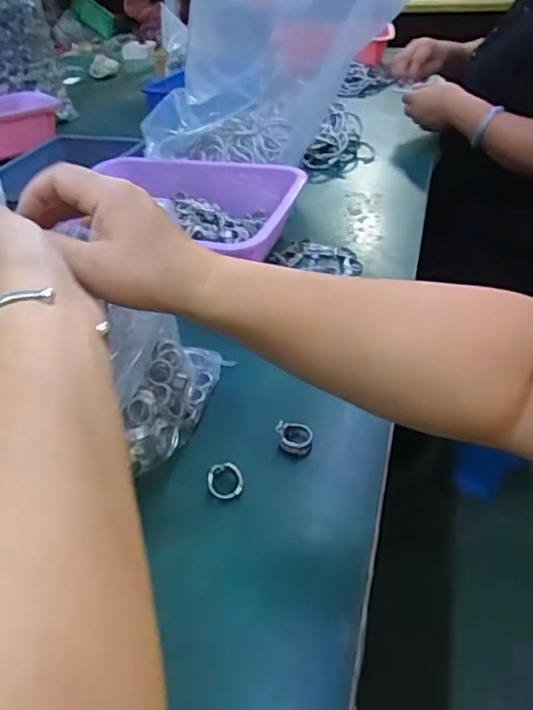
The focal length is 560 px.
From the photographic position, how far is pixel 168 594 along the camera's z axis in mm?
371

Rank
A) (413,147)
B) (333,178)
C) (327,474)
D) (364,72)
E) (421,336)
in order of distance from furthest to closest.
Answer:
1. (364,72)
2. (413,147)
3. (333,178)
4. (327,474)
5. (421,336)

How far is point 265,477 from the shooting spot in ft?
1.440

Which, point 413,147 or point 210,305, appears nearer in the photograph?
point 210,305

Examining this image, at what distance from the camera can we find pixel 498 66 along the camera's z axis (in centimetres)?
78.7

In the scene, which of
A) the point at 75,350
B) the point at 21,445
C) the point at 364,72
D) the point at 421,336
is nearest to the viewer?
the point at 21,445

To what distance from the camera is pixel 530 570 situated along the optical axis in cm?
112.6

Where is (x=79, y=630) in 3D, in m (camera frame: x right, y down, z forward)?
(-0.043, 0.062, 0.132)

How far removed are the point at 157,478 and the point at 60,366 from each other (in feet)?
0.826

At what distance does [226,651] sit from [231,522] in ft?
0.282

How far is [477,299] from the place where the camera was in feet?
1.027

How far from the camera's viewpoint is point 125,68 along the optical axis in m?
1.500

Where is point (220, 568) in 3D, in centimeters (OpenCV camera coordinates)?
(-3.2, 13.9, 38.9)

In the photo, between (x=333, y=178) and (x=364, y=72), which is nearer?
(x=333, y=178)

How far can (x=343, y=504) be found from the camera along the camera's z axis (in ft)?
1.381

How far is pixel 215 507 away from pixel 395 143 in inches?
29.52

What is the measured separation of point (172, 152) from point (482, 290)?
613mm

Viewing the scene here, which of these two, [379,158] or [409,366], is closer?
[409,366]

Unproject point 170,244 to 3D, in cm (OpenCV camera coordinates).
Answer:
(-5.3, -6.1, 30.1)

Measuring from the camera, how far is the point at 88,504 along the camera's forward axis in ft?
0.549

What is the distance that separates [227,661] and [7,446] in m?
0.237

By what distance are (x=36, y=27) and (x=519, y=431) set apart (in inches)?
49.04

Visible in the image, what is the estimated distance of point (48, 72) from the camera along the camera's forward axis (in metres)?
1.124
